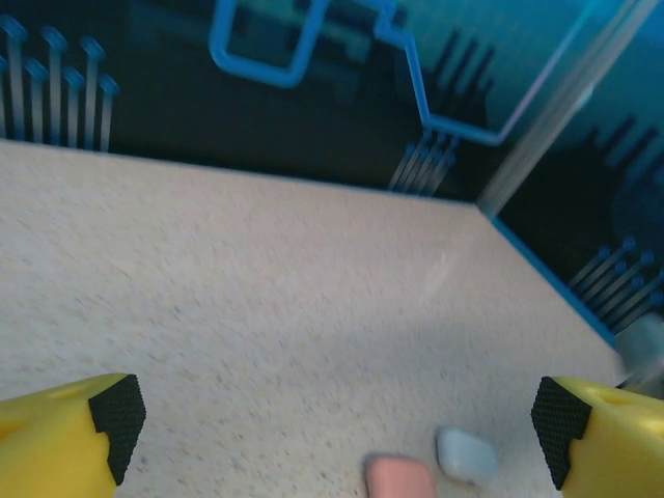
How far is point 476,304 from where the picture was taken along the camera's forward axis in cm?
60.6

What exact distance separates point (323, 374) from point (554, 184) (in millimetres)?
679

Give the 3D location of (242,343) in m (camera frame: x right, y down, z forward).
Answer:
(-0.087, 0.092, 0.390)

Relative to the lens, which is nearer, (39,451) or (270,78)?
(39,451)

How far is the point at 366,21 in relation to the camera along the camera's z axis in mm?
571

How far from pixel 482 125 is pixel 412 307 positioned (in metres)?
0.448

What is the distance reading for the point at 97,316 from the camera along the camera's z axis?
0.352m

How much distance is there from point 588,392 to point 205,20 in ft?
1.833

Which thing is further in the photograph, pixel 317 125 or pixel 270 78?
pixel 317 125

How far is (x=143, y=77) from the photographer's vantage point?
0.512 m

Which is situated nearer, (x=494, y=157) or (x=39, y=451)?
(x=39, y=451)

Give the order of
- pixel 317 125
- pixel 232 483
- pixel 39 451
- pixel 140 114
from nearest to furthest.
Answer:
1. pixel 39 451
2. pixel 232 483
3. pixel 140 114
4. pixel 317 125

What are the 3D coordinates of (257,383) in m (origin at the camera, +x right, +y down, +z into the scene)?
(-0.067, 0.122, 0.364)

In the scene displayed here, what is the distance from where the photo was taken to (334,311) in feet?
1.555

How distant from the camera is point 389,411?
1.298ft

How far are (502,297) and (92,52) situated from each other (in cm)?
66.5

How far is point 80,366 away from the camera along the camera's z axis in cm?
31.4

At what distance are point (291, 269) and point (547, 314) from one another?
446 mm

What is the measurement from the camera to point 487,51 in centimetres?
67.8

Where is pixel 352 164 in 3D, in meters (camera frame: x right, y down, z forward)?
(0.037, -0.153, 0.737)

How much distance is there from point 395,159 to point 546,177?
0.335 meters

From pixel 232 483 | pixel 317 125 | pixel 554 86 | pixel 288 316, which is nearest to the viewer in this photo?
pixel 232 483

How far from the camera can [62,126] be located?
514 mm
